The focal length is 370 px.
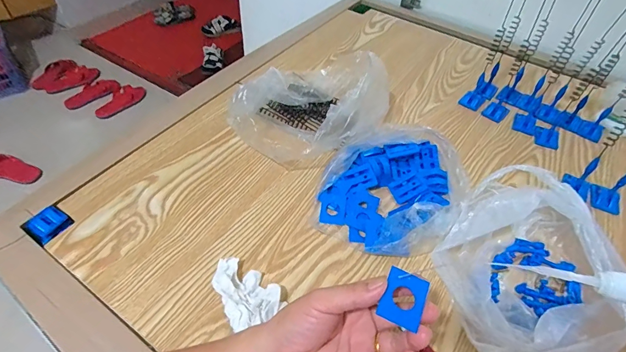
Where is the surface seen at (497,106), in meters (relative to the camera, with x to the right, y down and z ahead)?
(0.315, -0.120, 0.631)

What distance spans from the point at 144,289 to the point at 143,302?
0.047 ft

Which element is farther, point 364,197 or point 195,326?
point 364,197

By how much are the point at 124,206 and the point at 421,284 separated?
378mm

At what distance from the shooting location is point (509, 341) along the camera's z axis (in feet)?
1.12

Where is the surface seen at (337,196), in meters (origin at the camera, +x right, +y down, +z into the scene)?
(0.033, 0.027, 0.491)

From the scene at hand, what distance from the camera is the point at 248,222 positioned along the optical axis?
469 mm

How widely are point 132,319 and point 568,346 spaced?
0.43m

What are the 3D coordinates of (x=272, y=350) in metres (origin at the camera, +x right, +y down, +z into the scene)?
(-0.032, 0.137, 0.289)

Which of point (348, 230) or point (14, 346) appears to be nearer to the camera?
point (348, 230)

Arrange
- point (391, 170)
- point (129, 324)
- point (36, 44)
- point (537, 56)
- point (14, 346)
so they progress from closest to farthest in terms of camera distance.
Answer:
point (129, 324) < point (391, 170) < point (537, 56) < point (14, 346) < point (36, 44)

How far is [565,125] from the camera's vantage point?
2.035ft

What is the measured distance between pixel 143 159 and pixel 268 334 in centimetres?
34.7

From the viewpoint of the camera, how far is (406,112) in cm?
63.2

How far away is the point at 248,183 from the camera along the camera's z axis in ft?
1.67

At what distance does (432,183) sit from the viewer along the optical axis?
0.50m

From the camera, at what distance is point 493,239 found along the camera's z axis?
0.46 metres

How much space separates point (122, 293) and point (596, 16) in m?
0.74

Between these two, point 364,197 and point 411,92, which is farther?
point 411,92

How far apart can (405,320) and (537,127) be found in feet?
1.63

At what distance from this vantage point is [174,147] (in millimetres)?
549

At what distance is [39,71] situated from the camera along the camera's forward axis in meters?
2.07

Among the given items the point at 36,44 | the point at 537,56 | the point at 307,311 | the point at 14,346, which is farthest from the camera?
the point at 36,44
